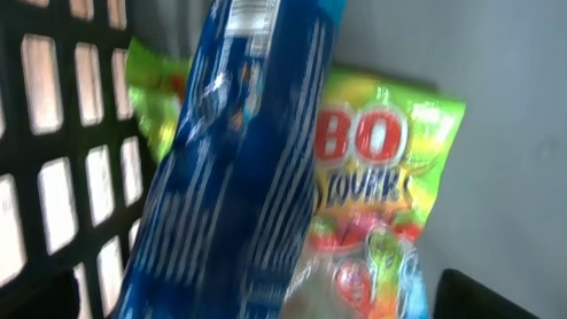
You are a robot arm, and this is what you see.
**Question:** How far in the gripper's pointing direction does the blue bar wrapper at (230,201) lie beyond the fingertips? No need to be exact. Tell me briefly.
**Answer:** 1 inch more.

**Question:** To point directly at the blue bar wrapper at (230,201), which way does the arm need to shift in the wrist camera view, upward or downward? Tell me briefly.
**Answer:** Up in the wrist-cam view.

